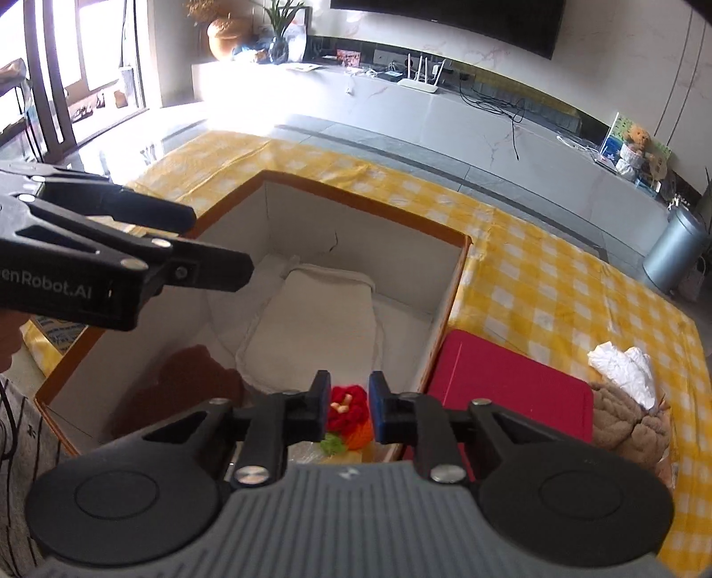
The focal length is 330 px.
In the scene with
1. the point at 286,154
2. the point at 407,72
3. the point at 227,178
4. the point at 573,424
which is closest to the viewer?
the point at 573,424

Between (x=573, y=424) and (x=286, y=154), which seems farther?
(x=286, y=154)

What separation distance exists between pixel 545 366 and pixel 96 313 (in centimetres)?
22.9

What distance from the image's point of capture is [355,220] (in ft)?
0.997

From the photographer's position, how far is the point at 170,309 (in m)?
0.255

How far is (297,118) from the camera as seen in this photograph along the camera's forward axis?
1.711 metres

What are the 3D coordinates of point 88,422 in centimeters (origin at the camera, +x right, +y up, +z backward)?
(-20.3, -9.5, -18.5)

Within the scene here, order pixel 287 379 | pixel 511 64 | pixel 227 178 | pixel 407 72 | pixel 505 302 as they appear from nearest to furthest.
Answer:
pixel 287 379, pixel 505 302, pixel 227 178, pixel 511 64, pixel 407 72

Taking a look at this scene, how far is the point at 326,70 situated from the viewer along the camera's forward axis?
1.498m

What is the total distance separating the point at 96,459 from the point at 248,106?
7.407ft

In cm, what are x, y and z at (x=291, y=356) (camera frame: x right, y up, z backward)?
(-5.5, -5.3, -30.2)

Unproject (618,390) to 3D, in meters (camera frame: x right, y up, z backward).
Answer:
(0.275, -0.093, -0.252)

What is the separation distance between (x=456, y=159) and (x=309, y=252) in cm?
145.6

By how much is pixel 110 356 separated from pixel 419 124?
166.3 centimetres

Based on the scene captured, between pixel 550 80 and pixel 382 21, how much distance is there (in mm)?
944

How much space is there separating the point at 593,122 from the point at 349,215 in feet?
5.849

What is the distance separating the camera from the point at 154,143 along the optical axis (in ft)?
4.855

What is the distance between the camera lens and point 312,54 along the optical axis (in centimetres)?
166.3

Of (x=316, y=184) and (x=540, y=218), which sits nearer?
(x=316, y=184)

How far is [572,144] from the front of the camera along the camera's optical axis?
4.111 ft

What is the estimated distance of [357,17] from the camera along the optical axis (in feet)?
4.507

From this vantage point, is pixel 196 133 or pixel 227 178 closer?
pixel 227 178

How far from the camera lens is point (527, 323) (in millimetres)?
357
